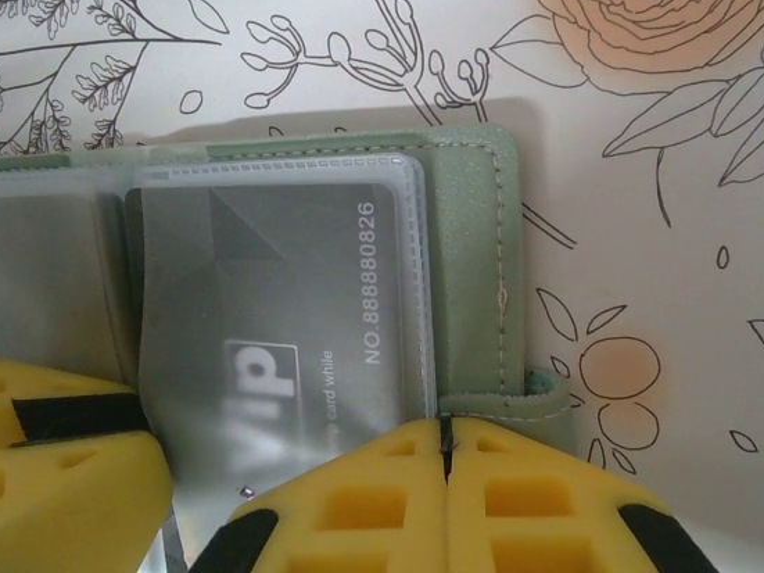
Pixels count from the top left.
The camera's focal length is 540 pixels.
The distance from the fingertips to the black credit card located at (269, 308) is 39mm.
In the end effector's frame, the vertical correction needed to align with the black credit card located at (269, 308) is 20mm up.
